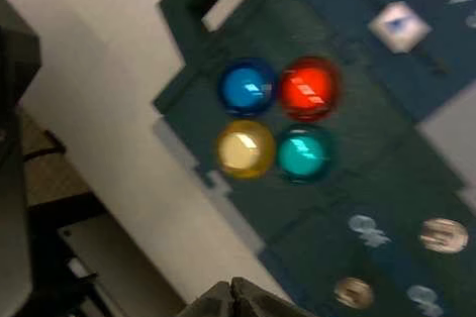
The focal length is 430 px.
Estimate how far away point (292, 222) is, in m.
0.243
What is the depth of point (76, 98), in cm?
39.0
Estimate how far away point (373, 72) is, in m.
0.213
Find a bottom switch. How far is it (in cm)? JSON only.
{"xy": [355, 293], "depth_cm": 23.6}
